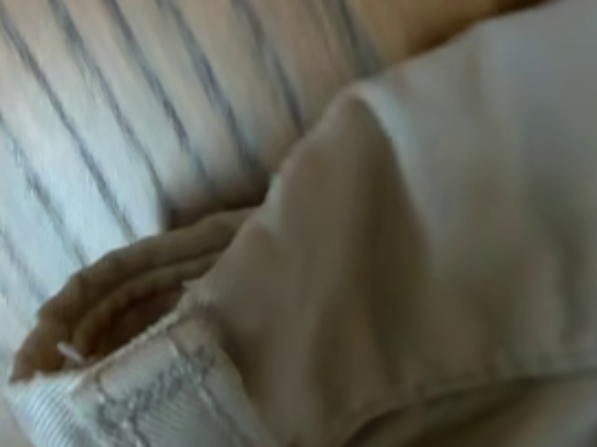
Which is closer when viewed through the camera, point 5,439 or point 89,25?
point 89,25

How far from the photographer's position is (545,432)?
0.285ft

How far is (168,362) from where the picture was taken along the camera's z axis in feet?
0.23

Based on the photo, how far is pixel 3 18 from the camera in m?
0.09

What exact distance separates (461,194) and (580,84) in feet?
0.05

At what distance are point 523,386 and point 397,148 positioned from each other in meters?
0.03

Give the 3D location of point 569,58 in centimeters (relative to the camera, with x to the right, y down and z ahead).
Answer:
(2.7, -1.7, 7.5)

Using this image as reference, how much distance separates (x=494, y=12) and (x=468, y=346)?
3.8cm

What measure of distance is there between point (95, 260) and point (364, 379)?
1.55 inches

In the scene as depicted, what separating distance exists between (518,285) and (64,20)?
62mm

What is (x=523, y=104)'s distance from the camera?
3.02 inches

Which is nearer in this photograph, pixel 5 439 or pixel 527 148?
pixel 527 148

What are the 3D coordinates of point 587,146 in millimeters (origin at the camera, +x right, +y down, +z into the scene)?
(30, -8, 77)

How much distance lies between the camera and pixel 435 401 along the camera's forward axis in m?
0.09

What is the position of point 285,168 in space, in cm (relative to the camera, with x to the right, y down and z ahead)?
(-0.2, -0.6, 8.1)

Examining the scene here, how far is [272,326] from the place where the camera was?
0.08m

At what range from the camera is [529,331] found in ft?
0.28

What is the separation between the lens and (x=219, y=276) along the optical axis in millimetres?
79

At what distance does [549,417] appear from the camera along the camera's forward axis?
3.40 inches
